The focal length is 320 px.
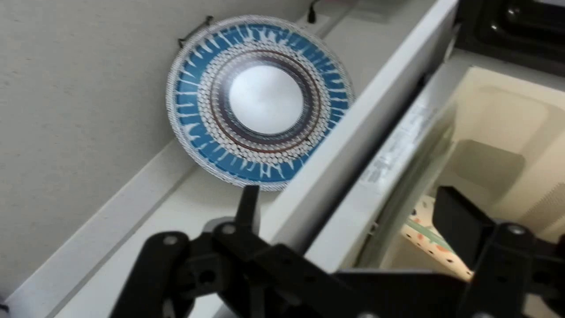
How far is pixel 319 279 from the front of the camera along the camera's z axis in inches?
3.31

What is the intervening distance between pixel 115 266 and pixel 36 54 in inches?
16.74

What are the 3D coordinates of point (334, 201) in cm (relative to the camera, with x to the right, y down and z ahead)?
(5.3, 4.5, 34.9)

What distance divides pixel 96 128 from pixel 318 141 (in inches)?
18.15

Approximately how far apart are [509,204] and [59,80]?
76.5cm

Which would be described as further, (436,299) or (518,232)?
(518,232)

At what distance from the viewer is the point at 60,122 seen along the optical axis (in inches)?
23.04

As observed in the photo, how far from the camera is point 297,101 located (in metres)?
0.76

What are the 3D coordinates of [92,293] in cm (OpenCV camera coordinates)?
(-39.0, 26.9, 65.6)

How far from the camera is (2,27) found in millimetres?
465

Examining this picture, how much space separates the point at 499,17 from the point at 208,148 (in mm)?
530

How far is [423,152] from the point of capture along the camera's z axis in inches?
13.90

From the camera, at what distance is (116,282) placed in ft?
2.17

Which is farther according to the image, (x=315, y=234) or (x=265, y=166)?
(x=265, y=166)

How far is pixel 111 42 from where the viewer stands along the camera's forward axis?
23.29 inches

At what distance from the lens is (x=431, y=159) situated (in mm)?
378

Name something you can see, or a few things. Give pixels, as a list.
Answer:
- thin black wire stand [208,20]
- green band [428,232]

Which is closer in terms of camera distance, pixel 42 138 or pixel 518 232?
pixel 518 232
